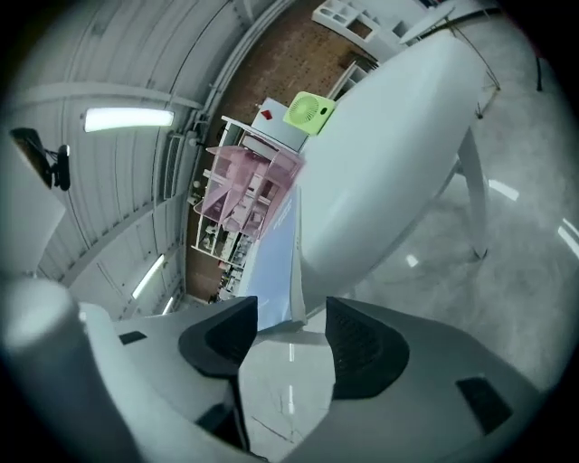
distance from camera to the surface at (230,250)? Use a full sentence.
The surface at (230,250) appears at a camera distance of 10.2 feet.

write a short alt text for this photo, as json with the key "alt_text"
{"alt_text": "tilted fisheye view past two dark gripper fingers towards a white table with a pink see-through container and a bright green item"}

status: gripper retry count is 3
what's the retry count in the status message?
the gripper retry count is 3.

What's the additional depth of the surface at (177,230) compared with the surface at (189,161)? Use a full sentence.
Measured from the camera, the surface at (177,230) sits behind the surface at (189,161) by 4.3 feet.

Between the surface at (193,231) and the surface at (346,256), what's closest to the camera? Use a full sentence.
When the surface at (193,231) and the surface at (346,256) are compared by distance to the camera, the closer is the surface at (346,256).

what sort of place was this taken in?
a large workshop or warehouse-like room

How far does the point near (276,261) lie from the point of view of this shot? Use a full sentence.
The range from the camera to the point near (276,261) is 0.6 feet.

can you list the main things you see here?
gripper fingers, white table, pink see-through container, green item, shelves, ceiling lights

